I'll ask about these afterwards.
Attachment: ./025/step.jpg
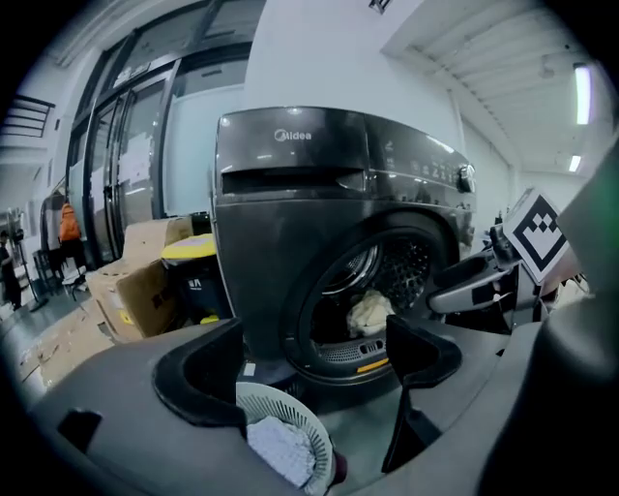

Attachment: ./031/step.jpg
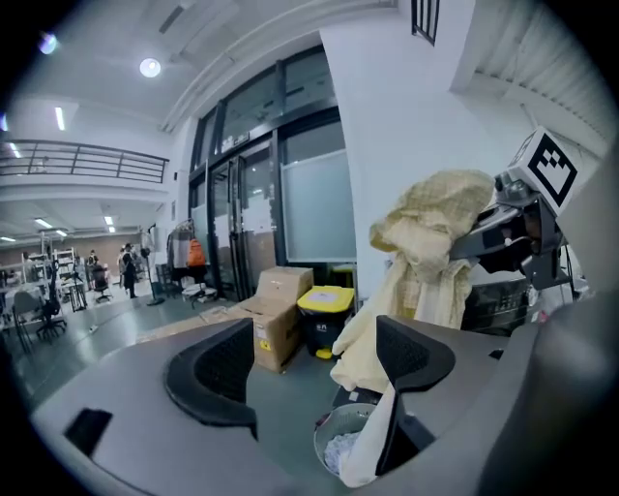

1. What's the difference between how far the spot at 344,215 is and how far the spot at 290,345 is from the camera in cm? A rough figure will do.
That's about 45 cm.
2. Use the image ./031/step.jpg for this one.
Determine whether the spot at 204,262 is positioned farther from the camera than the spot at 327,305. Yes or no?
Yes.
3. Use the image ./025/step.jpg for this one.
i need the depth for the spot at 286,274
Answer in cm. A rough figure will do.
Looks like 20 cm.
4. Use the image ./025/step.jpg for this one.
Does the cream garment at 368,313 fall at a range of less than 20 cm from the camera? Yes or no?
No.
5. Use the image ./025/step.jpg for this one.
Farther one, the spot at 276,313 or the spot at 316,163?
The spot at 276,313, I'd say.
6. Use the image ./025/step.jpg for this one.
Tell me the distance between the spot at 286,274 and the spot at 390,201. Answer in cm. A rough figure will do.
Roughly 18 cm in a straight line.
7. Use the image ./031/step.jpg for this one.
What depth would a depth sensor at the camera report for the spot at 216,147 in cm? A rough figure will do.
225 cm, roughly.
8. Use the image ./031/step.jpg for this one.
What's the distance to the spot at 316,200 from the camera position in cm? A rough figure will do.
159 cm from the camera.
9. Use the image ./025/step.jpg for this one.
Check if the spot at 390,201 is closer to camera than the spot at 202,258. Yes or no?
Yes.
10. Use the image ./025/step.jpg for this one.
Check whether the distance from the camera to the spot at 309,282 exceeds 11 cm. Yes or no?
Yes.
